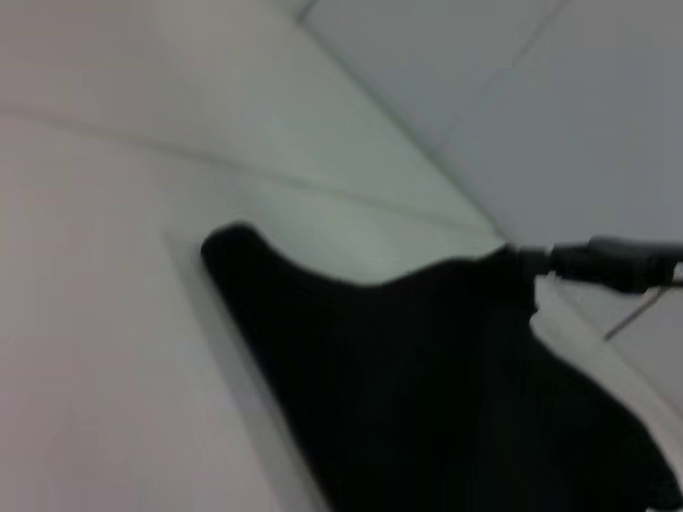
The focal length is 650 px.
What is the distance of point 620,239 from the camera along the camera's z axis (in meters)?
0.867

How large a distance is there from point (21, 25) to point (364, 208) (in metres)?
0.323

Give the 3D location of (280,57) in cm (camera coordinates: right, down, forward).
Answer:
(-7.5, -28.0, 89.6)

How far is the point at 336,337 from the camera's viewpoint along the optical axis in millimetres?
369

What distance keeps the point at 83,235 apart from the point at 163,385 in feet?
0.302

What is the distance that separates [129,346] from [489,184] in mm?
797

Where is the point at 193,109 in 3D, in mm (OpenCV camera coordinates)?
(-115, -124, 533)

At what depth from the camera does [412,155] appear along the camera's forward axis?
0.978 meters

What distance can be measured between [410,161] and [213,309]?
0.643m

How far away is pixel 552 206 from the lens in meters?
0.928

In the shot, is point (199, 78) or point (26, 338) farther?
point (199, 78)

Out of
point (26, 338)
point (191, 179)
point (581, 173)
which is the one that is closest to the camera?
point (26, 338)

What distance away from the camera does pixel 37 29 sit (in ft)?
1.509

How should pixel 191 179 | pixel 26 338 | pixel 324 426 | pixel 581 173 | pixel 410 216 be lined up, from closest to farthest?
pixel 26 338, pixel 324 426, pixel 191 179, pixel 410 216, pixel 581 173

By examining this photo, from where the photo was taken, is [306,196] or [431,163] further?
[431,163]

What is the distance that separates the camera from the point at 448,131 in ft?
3.411

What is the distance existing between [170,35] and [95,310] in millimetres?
443

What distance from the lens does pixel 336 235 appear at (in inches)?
20.78

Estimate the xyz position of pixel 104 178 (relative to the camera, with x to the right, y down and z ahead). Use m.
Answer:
(-0.129, -0.046, 0.365)

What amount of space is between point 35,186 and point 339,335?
177 millimetres

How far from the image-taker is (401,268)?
56.8 centimetres

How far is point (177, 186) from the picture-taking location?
16.33 inches

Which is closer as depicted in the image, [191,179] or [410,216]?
[191,179]
